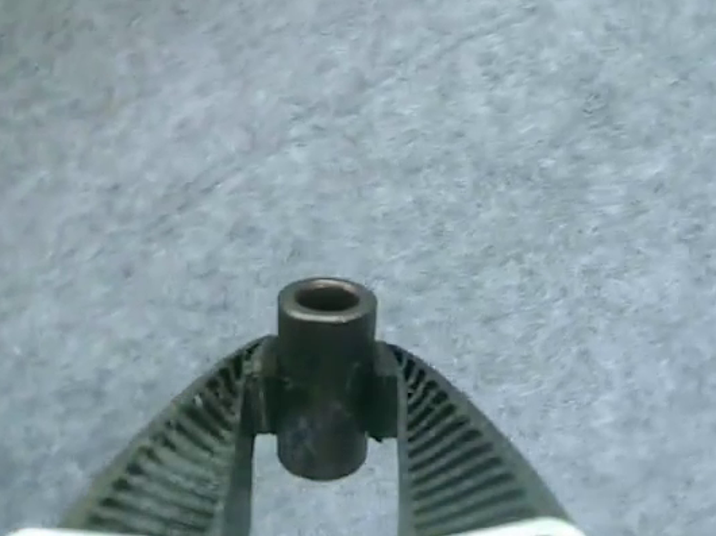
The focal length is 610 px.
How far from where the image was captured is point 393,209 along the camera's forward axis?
219 millimetres

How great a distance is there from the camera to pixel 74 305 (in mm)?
224

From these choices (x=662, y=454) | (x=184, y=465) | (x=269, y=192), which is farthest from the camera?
(x=269, y=192)

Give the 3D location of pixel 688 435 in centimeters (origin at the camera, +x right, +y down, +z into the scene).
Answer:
(10.0, 5.1, 18.2)

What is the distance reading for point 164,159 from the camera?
9.40 inches

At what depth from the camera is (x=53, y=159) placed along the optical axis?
0.804 ft

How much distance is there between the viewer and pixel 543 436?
0.19m

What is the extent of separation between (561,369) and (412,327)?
50 mm

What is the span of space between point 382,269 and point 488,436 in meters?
0.12

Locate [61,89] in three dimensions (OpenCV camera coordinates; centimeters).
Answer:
(-12.1, -7.3, 25.6)

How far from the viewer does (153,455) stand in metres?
0.10

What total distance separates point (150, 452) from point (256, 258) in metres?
0.13

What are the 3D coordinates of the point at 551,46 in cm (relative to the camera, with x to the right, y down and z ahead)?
(7.6, -8.7, 23.2)

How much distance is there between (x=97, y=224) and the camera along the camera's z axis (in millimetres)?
233

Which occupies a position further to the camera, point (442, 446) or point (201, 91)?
point (201, 91)

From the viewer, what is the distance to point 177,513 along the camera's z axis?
0.08 m

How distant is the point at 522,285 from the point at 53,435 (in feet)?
0.53

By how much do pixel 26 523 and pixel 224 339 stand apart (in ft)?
0.27

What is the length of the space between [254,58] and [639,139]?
0.502 ft

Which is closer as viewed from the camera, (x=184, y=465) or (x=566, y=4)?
(x=184, y=465)

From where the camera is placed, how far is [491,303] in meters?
0.20

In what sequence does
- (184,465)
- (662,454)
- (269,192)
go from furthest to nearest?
(269,192), (662,454), (184,465)

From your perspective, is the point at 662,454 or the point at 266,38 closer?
the point at 662,454
